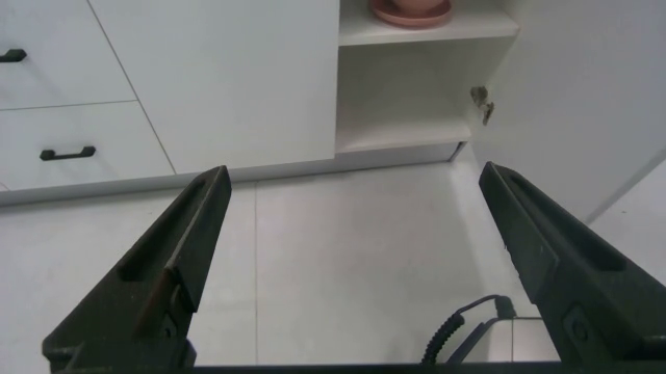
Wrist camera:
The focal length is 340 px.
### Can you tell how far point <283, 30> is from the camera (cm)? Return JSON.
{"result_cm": 58.8}

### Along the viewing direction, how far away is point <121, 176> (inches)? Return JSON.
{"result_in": 31.2}

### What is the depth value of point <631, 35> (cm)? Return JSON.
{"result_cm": 49.3}

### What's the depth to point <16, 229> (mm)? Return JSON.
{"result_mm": 839}

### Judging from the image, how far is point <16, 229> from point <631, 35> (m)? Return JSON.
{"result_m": 1.313}

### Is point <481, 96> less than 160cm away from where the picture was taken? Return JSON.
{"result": true}

